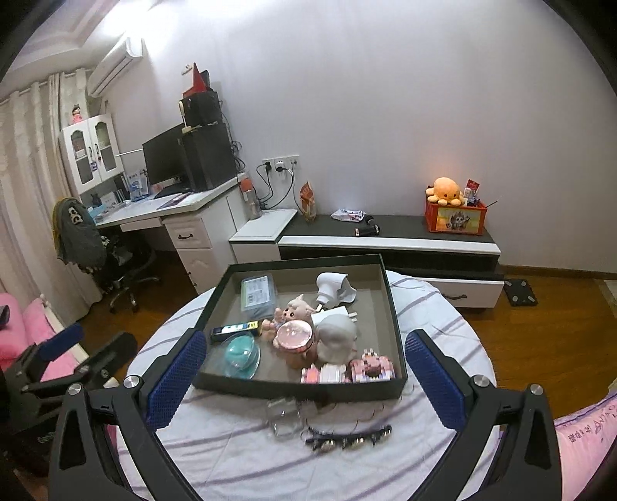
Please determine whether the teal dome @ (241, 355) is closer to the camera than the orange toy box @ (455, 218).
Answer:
yes
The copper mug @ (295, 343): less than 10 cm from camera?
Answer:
no
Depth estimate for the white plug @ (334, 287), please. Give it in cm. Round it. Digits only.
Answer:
35
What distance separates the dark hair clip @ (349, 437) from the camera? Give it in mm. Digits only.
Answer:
199
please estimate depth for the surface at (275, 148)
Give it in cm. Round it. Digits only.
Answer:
131
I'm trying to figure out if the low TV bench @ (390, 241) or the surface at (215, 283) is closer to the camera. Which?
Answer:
low TV bench @ (390, 241)
